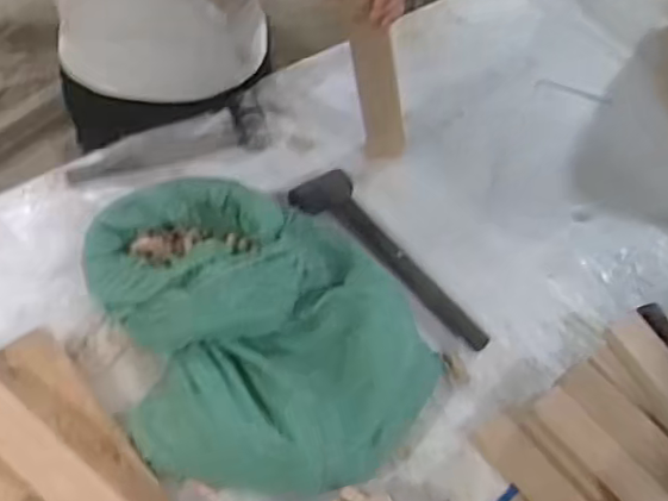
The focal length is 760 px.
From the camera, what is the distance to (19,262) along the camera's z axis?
3.225 ft

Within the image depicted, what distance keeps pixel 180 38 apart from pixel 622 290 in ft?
2.257

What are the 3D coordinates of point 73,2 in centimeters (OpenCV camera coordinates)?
(-34.7, -32.9, 104.5)

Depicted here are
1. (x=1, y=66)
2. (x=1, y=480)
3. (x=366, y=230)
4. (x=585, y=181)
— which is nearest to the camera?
(x=1, y=480)

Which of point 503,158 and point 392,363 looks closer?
point 392,363

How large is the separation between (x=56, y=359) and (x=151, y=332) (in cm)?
12.3

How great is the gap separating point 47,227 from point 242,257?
35.4 cm

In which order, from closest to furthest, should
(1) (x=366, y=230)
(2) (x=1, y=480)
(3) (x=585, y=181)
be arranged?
1. (2) (x=1, y=480)
2. (1) (x=366, y=230)
3. (3) (x=585, y=181)

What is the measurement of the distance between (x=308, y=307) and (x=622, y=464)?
388 mm

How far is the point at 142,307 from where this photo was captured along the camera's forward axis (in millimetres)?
839

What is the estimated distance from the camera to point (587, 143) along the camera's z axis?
1.122 metres

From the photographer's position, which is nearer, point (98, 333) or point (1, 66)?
point (98, 333)

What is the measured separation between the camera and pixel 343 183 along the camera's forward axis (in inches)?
41.32

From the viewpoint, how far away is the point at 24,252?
0.993 metres

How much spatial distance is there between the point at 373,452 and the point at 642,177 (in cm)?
57.0

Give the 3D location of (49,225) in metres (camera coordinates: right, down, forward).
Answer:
(-0.376, -0.032, 1.020)

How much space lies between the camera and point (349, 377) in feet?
2.757

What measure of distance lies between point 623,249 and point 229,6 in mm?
642

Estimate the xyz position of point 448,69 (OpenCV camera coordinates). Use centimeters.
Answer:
(18.4, -29.0, 123.3)

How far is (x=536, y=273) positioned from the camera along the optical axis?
3.417 ft

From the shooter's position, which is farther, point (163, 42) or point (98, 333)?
point (163, 42)

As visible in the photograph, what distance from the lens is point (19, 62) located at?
235.9 cm

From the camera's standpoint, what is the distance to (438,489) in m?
0.825
